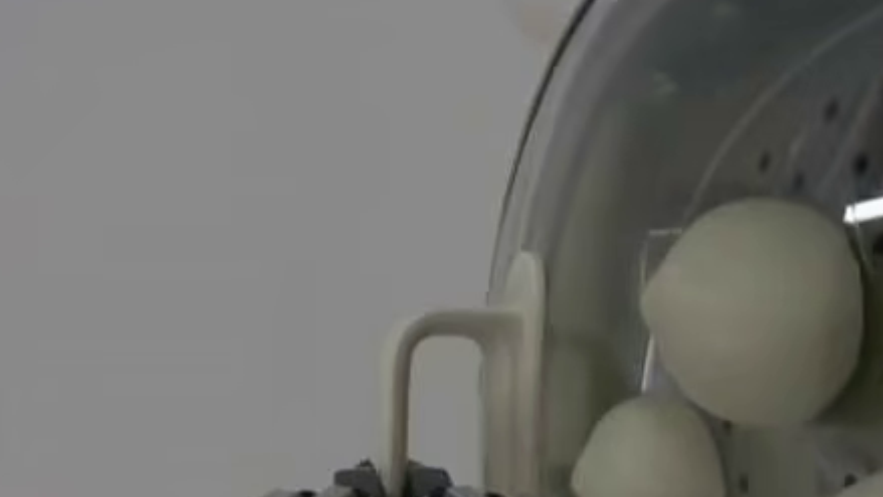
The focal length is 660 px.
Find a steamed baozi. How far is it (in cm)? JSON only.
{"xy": [755, 308], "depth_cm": 20.6}
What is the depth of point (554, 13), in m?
0.577
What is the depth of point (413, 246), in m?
0.561
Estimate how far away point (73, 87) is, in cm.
56.9
